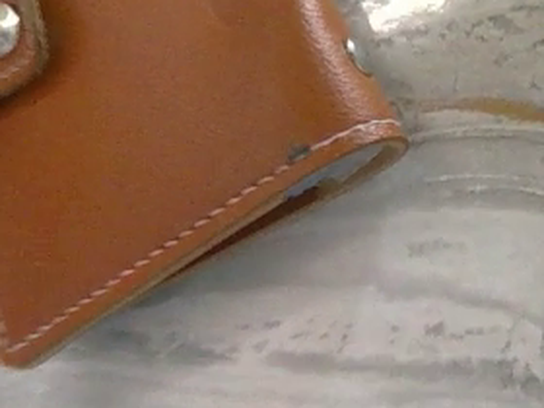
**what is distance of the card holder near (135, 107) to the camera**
12.3 centimetres, roughly.

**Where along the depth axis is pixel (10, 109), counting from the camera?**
13.6 centimetres or so.

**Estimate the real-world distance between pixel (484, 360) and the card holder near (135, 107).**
Approximately 6.6 centimetres.

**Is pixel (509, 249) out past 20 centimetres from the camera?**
No

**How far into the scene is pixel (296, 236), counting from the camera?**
It's roughly 12.6 centimetres from the lens.

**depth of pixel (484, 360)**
I'd estimate 10.8 centimetres.

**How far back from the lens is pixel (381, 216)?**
Close to 11.9 centimetres.

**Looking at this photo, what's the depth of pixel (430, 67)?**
The camera is 11.9 centimetres from pixel (430, 67).

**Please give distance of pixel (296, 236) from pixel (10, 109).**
Just about 5.5 centimetres.

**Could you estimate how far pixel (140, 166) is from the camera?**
Depth: 12.1 centimetres.

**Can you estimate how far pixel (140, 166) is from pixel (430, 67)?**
That's roughly 4.8 centimetres.

